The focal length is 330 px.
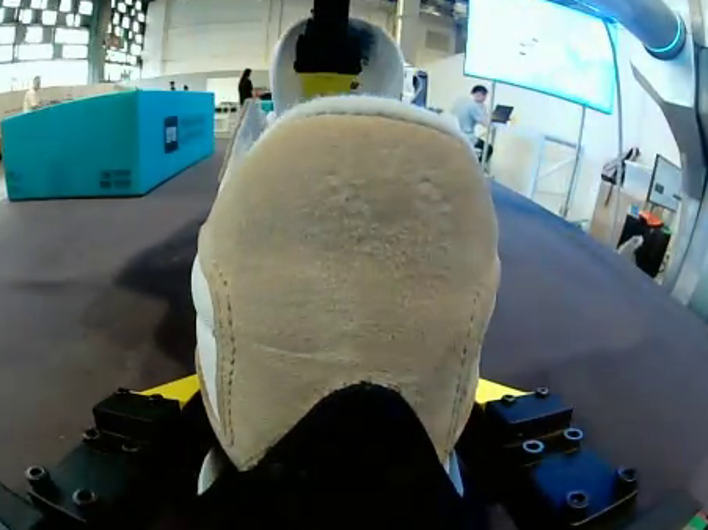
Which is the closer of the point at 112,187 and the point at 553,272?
the point at 553,272

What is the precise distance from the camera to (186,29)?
485.8 cm

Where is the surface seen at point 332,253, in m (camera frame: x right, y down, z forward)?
(-0.005, -0.002, 0.070)

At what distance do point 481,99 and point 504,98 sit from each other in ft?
1.164

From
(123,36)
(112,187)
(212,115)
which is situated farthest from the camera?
(123,36)

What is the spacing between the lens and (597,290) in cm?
25.9

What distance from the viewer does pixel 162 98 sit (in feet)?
1.197

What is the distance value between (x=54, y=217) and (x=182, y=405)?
1.227 ft

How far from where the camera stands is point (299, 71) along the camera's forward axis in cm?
18.2

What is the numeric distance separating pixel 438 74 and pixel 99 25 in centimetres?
637.1

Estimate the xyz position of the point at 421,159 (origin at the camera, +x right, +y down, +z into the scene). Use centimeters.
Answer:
(1.5, -2.3, 6.8)

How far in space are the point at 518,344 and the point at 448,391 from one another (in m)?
0.135

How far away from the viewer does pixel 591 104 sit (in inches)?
58.15

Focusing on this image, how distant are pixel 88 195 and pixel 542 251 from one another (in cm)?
57.7

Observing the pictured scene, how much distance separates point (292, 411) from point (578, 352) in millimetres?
198

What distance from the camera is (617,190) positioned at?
2.182 meters

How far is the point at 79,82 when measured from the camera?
384.3cm

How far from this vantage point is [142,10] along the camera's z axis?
4.301 m

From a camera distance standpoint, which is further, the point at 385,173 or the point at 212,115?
the point at 212,115

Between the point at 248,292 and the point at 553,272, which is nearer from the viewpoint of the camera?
the point at 248,292

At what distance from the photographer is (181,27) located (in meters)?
4.808

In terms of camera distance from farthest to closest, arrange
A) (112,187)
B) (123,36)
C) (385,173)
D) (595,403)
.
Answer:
1. (123,36)
2. (112,187)
3. (595,403)
4. (385,173)

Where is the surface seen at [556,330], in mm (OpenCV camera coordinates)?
(143, 47, 200)
